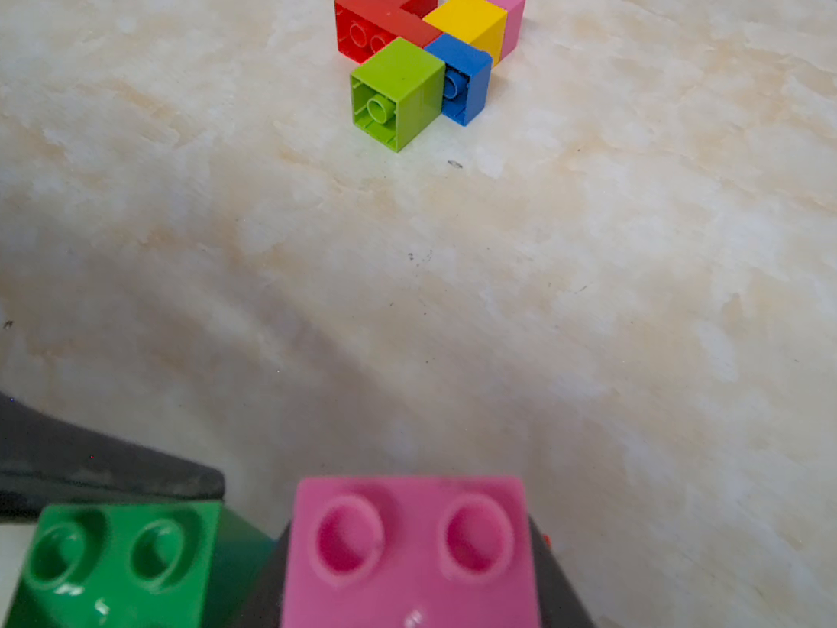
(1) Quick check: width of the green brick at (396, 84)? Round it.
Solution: About 5 cm across.
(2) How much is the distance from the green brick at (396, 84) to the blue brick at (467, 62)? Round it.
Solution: Best guess: 4 cm.
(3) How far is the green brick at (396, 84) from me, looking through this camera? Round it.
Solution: About 25 cm.
